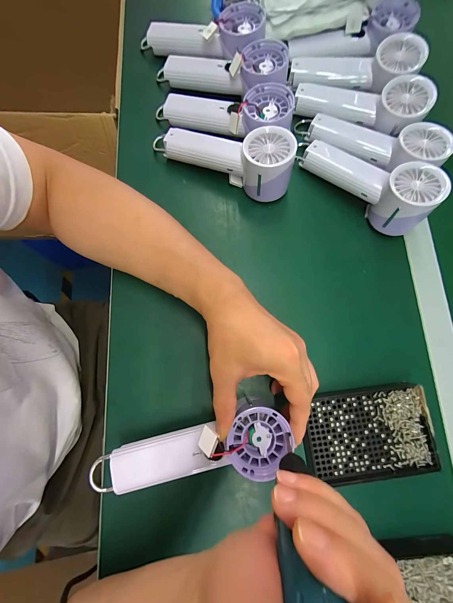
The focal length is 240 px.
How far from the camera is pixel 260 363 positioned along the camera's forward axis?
0.206 meters

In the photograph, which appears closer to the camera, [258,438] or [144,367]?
[258,438]

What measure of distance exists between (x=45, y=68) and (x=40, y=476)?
3.051 feet

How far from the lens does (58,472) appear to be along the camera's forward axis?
0.359 m

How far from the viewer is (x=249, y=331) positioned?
21.4 cm

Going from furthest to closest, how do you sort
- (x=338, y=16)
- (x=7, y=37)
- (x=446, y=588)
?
1. (x=7, y=37)
2. (x=338, y=16)
3. (x=446, y=588)

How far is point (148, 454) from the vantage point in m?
0.236

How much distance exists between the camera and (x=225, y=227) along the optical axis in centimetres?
32.9

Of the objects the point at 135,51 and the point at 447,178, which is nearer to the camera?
the point at 447,178

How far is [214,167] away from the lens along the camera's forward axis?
325mm

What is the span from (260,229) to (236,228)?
0.036 meters

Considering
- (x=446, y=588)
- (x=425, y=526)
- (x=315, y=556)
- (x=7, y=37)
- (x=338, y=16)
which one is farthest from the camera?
(x=7, y=37)

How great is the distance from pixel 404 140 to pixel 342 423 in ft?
1.132

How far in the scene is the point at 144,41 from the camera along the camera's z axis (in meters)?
0.369

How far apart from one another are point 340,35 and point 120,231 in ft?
1.445

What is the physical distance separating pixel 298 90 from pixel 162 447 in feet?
1.592

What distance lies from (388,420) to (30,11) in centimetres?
104.5

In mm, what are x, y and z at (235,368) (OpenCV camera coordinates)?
(8, 59, 214)

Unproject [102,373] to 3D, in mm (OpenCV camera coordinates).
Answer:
(-203, 117, 399)

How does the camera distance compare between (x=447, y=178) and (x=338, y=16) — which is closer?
(x=447, y=178)

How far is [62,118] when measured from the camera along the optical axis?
373 millimetres

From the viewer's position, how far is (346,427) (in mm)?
272

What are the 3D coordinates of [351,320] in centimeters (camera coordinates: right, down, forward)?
(17.7, 2.7, 34.7)
